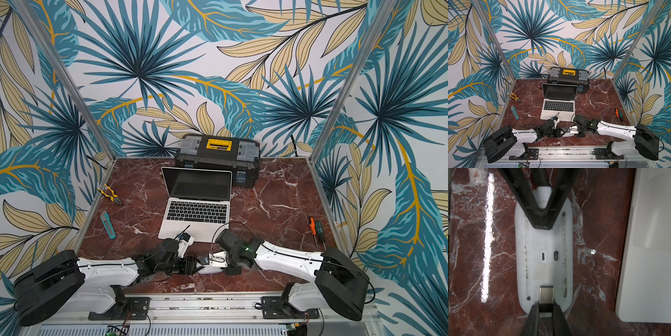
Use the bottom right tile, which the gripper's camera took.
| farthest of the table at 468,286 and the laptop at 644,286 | the laptop |
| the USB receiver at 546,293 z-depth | 9.3 cm |
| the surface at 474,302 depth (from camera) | 10.4 cm |
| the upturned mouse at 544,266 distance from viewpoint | 9.6 cm |
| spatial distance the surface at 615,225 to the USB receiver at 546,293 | 11.3 cm |
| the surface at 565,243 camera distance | 9.8 cm |
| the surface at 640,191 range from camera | 13.8 cm |
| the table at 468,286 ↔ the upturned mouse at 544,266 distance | 8.2 cm |
